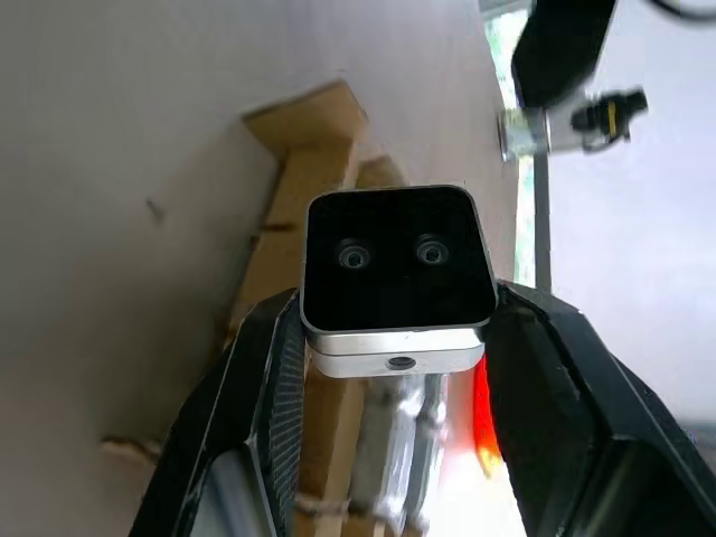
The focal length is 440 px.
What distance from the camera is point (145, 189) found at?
0.145 meters

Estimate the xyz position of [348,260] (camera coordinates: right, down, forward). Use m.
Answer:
(-0.001, -0.002, 0.101)

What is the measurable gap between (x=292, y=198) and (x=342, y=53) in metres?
0.139

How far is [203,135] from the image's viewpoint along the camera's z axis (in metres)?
0.170

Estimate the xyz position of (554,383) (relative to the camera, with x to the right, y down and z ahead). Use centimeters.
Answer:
(3.0, 1.7, 6.5)

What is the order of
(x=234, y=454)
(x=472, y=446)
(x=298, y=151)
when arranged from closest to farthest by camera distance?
(x=234, y=454) < (x=298, y=151) < (x=472, y=446)

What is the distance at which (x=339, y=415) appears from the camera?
0.581 feet

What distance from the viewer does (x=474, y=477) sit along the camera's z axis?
16.70 inches

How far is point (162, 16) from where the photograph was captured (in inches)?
6.14

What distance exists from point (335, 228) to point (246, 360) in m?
0.045

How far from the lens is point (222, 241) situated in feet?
0.571

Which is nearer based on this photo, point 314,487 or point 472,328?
point 472,328

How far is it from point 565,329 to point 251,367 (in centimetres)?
5.1

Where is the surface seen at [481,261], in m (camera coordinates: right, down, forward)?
(0.029, -0.001, 0.098)

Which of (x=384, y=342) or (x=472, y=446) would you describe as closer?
(x=384, y=342)

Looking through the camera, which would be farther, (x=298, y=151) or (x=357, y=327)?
(x=298, y=151)

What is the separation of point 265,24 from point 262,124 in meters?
0.056

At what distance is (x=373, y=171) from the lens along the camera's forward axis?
0.212 meters

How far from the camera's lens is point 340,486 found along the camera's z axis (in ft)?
0.565

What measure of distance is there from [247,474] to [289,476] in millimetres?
15

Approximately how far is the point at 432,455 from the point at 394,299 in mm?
173

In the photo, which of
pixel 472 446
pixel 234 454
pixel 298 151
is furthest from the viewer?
pixel 472 446

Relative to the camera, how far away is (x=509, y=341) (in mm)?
83
